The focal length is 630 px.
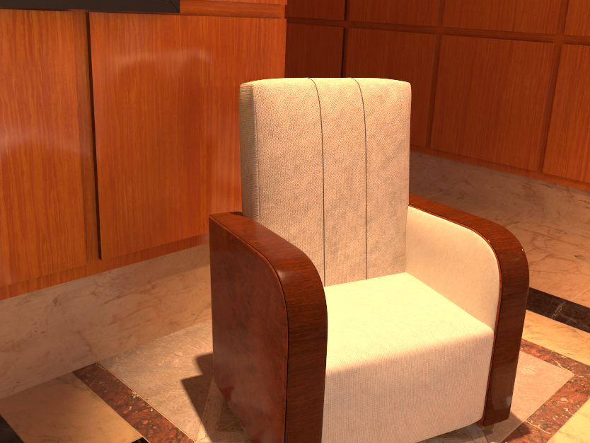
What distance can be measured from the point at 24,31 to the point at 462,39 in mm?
2920

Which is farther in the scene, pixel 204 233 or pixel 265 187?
pixel 204 233

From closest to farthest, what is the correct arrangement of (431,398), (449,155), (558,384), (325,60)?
(431,398)
(558,384)
(449,155)
(325,60)

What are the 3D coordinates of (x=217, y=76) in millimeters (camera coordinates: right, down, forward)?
(-263, -494, 2118)

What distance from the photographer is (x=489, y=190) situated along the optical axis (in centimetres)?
403

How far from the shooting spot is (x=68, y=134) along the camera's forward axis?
1.81 metres

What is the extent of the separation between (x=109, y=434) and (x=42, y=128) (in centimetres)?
87

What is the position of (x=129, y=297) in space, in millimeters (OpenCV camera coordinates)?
(-560, 256, 2154)

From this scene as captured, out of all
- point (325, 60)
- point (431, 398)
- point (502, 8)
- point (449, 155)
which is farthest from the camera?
point (325, 60)

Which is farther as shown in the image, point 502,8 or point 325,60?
point 325,60

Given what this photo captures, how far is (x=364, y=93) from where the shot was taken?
1848 mm

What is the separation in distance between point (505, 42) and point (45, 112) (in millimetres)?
2856

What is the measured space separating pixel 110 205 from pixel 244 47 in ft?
2.33

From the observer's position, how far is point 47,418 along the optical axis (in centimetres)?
185

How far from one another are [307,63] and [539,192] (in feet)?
6.80

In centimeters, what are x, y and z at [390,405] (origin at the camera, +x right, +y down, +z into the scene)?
(24, 46, 159)

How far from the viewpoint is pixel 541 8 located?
11.4 feet

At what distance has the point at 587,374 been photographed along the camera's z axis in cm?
216

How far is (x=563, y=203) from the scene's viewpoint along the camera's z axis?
3686 mm

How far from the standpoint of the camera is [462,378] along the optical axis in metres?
1.68

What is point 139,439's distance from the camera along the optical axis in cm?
178

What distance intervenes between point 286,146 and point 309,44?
328 cm

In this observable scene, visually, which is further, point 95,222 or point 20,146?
point 95,222
